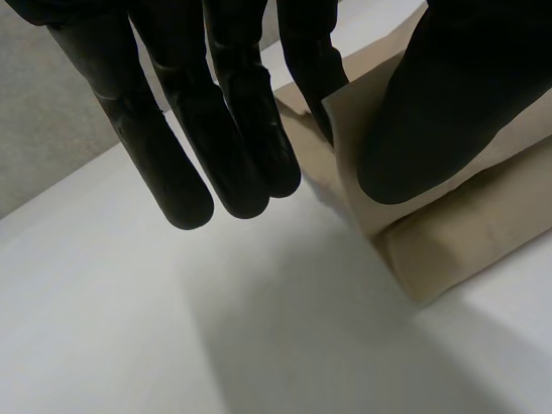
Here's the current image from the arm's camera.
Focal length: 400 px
Can you measure point 104,177 to point 351,20, in cm?
41.4 centimeters
Checking: how far is point 93,135 from my camera right now, in cm?
62.0 centimeters
What's the z-distance of point 11,56 from the camera, in cm?
54.9 centimeters
What's the distance to point 52,53 from the camera position, in cm?
56.5 centimeters
What distance is point 124,161 from the camera at, in cm?
55.2 centimeters
How far off is point 351,20 from whoever took this picture, in cm?
58.4 centimeters
Give me the depth of point 104,177. (in cm)
53.4 centimeters
